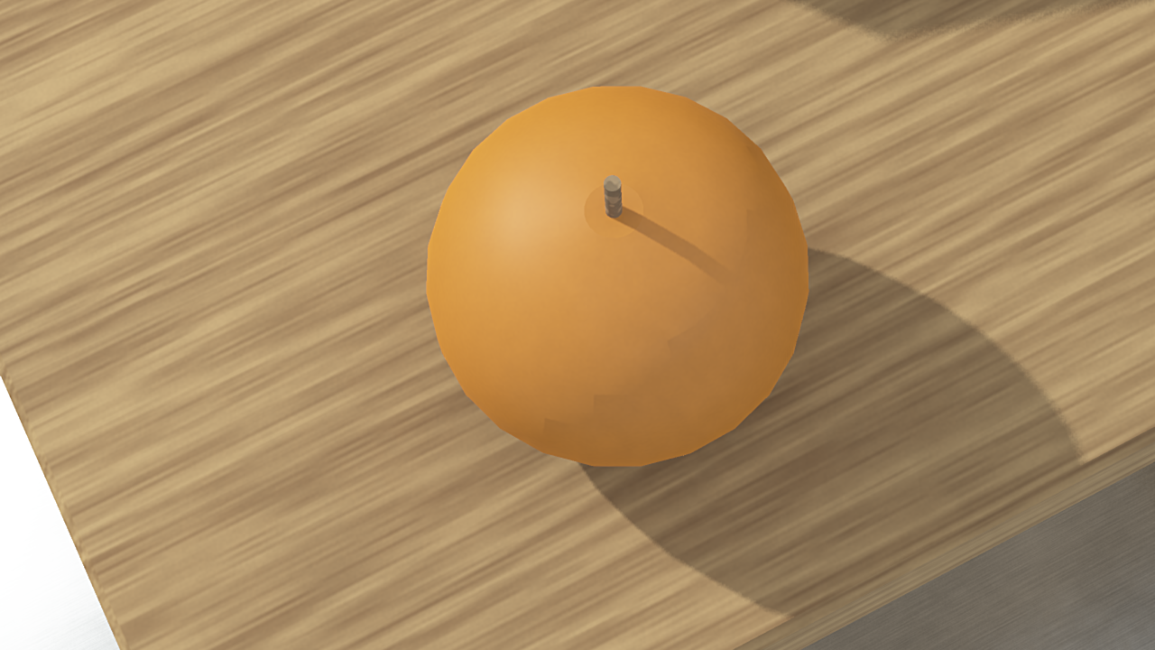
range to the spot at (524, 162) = 29.7 centimeters.
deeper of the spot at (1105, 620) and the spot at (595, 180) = The spot at (1105, 620).
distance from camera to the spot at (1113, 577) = 105.5 centimeters.
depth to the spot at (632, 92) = 30.7 centimeters.
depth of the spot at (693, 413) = 29.8 centimeters.
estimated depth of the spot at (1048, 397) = 33.7 centimeters.
